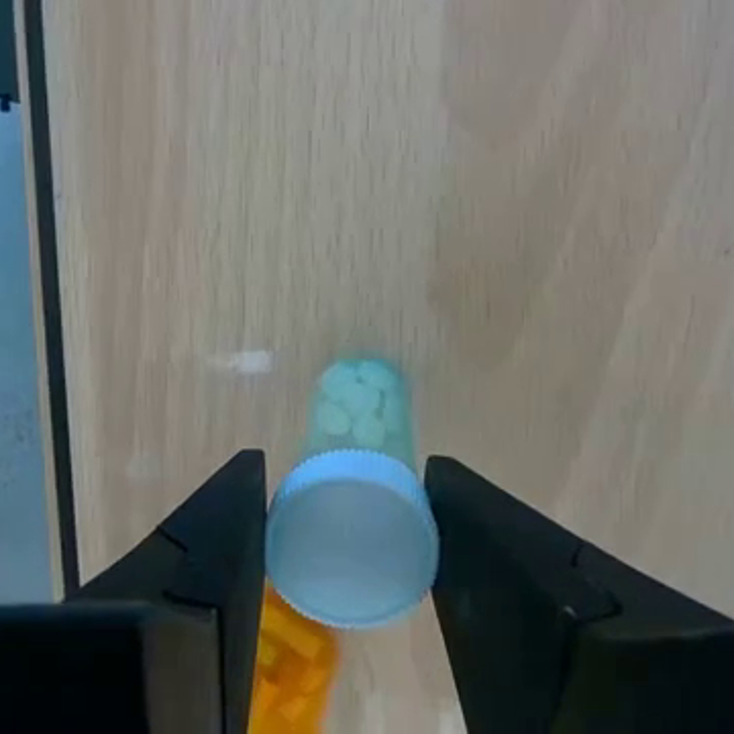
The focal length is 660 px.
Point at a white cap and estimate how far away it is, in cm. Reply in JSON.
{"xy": [351, 520], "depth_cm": 9.2}
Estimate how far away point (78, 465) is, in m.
0.183
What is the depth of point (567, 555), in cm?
6.9
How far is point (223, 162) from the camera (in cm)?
15.3
